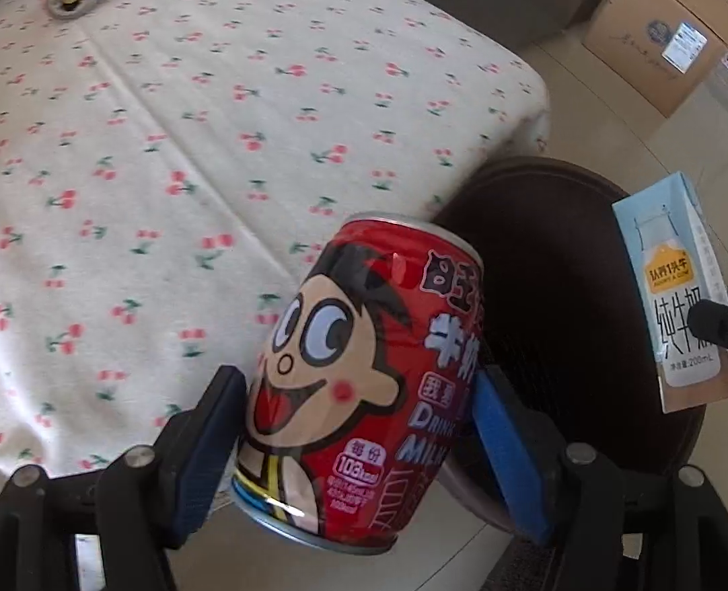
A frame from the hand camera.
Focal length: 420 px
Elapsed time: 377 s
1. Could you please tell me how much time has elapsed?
377 seconds.
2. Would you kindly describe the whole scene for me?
A black gripper holds a red milk drink can with a cartoon face beside a table covered in a cherry-patterned cloth. Below it is a dark round bin, and a light blue milk carton is at the right, held by another dark object. A cardboard box sits on the tiled floor in the background.
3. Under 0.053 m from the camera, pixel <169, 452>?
No
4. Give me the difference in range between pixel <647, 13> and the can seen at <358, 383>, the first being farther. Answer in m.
0.567 m
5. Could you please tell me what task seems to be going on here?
The gripper seems to be holding a drink container, perhaps to drop it into the dark bin below.
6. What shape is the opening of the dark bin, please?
Round.
